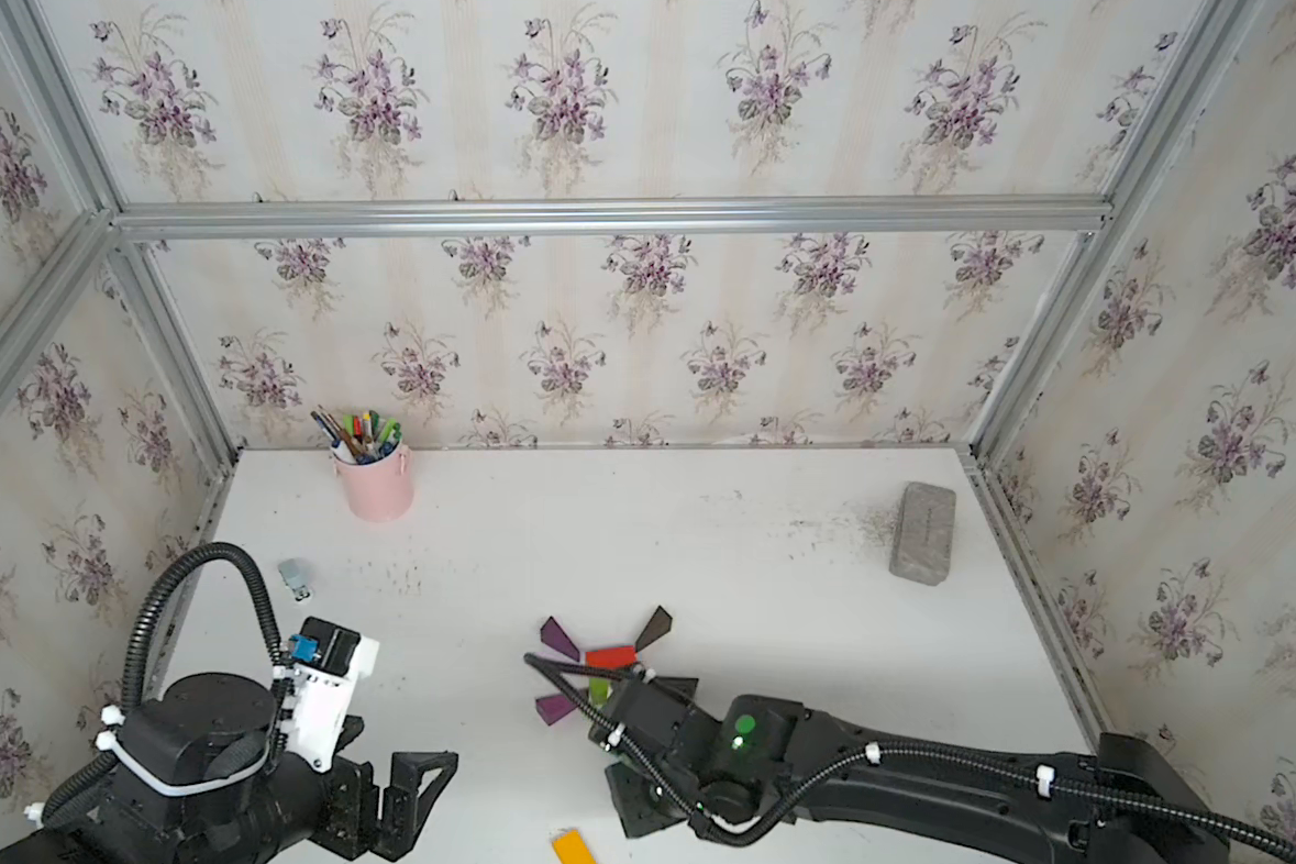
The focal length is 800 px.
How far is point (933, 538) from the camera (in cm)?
108.3
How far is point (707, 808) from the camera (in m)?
0.579
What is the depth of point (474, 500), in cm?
116.7
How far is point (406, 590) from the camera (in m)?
1.058
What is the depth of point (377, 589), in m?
1.056
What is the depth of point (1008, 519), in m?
1.208
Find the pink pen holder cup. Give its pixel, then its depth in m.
(376, 500), 1.129 m
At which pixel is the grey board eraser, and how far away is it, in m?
(925, 521), 1.104 m
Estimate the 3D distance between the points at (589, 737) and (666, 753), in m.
0.067
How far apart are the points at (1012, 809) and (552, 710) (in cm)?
55.7
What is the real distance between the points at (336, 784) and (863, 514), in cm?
87.2
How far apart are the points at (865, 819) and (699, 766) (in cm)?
12.5
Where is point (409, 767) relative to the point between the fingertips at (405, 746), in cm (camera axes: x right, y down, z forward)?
2.5, -1.4, -9.9
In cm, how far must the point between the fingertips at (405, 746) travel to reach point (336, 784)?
10.4
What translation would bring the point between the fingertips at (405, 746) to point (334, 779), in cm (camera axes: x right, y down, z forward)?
-2.2, -0.7, -10.2
